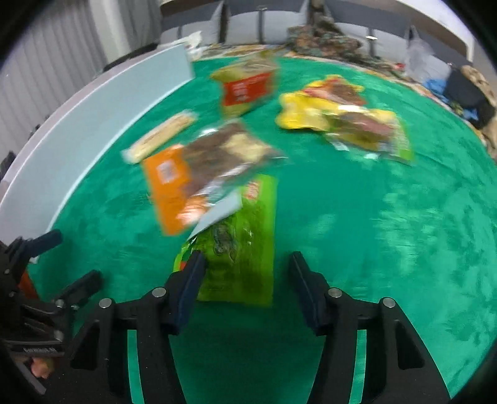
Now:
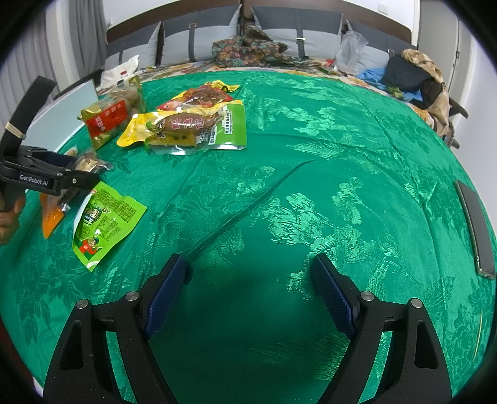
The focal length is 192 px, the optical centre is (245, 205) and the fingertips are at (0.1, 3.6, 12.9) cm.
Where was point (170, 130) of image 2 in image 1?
[361, 130]
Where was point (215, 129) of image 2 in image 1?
[394, 141]
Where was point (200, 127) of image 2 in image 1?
[385, 135]
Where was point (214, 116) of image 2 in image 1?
[392, 128]
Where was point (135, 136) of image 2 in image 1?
[302, 119]
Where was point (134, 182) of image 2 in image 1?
[327, 177]
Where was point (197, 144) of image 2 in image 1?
[380, 151]
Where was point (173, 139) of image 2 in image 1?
[358, 138]
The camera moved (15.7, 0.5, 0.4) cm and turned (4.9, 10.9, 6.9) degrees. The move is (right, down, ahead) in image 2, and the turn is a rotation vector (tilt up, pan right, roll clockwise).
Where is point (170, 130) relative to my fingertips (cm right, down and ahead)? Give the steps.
Same point in image 1: (361, 130)
Lens distortion: too large to triangulate
Depth by eye ≈ 18.5 cm
Right of the camera ≈ -8.0 cm
Down from the camera ≈ -8.1 cm
From the fingertips = (right, down, depth) − fingertips = (-8.0, -8.1, 18.5) − (0.1, 3.6, 12.9) = (-8.1, -11.7, 5.6) cm
If I closed now, would that point be between the fingertips? no
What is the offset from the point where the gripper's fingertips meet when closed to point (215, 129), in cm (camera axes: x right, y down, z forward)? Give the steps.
Same point in image 1: (394, 141)
Lens distortion: too large to triangulate
Depth by eye ≈ 18.8 cm
Right of the camera ≈ -3.1 cm
Down from the camera ≈ -8.0 cm
From the fingertips = (right, down, depth) − fingertips = (-3.1, -8.0, 18.8) − (0.1, 3.6, 12.9) = (-3.2, -11.6, 5.9) cm
If I closed now, would that point be between the fingertips? no
